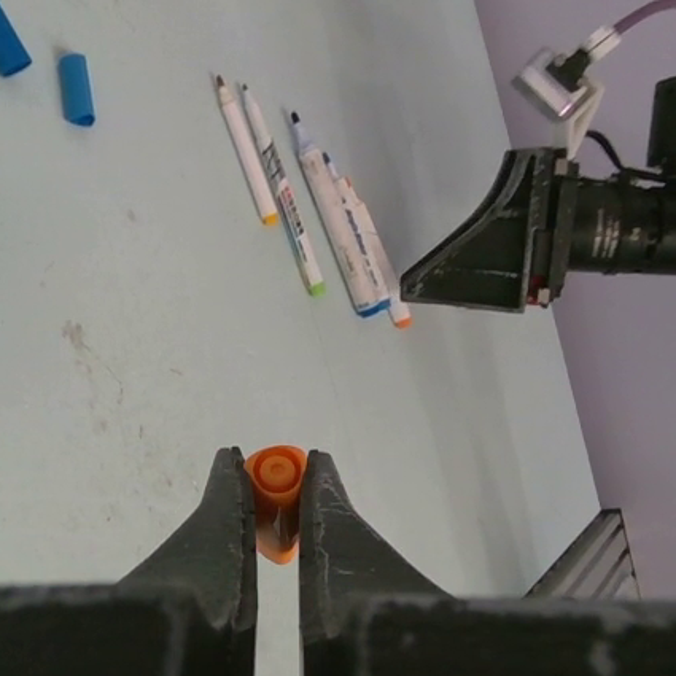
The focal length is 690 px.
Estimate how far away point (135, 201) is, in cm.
33.0
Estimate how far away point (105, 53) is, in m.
0.332
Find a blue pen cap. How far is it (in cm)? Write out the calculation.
Position in the image: (75, 78)
Edges: (70, 53), (81, 127)
Apparent size = √((81 - 70)² + (127 - 53)²) = 75 px
Actual size ≈ 3.3 cm
Depth = focal length · actual size / apparent size = 690 · 3.3 / 75 = 30.4 cm
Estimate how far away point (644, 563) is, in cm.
78.9
